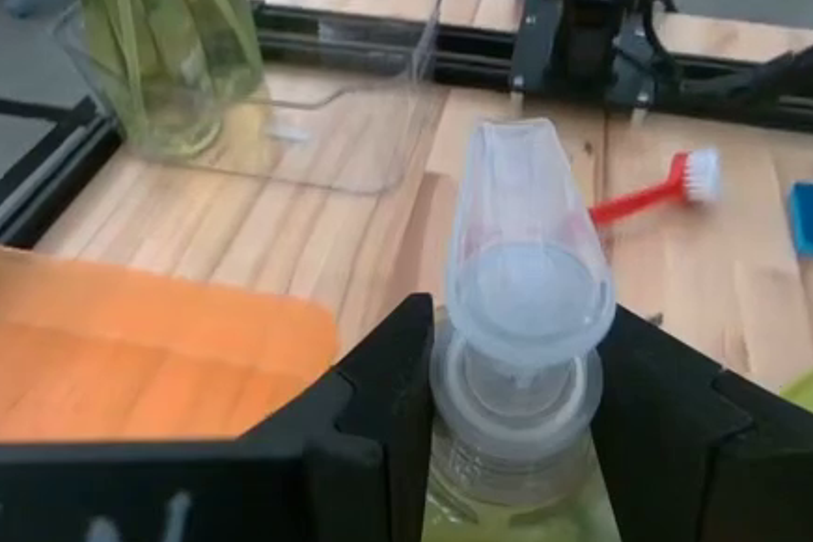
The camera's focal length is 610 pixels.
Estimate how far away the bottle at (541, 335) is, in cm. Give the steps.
Physical span ≈ 2.4 cm
Edges: (437, 335), (603, 335)
Apparent span = 603 - 437 = 166 px
Distance = focal length × physical span / apparent span = 610 × 2.4 / 166 = 8.8 cm
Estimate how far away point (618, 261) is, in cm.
42.0
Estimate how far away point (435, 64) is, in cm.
55.6
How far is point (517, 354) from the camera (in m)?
0.078
